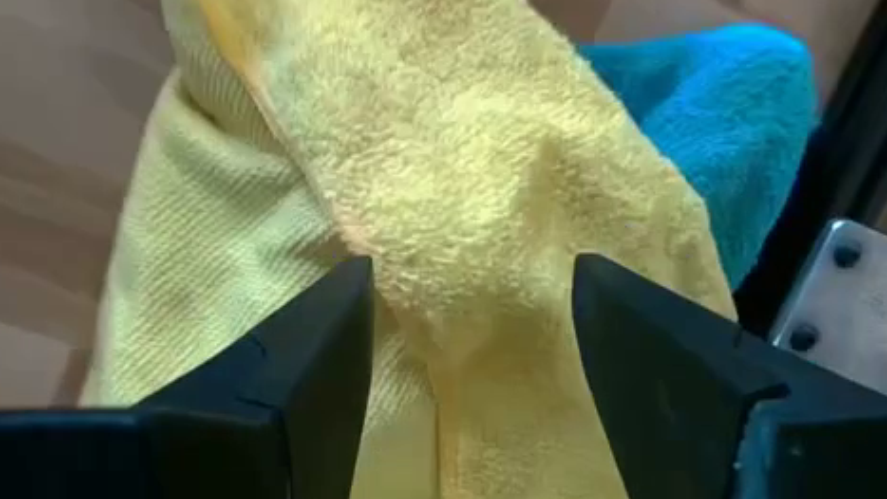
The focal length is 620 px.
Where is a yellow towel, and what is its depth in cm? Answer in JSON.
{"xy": [456, 162], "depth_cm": 14.3}
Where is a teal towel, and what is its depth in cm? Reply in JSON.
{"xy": [713, 88], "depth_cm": 17.7}
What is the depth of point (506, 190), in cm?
14.2
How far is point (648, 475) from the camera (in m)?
0.080
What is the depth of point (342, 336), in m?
0.080
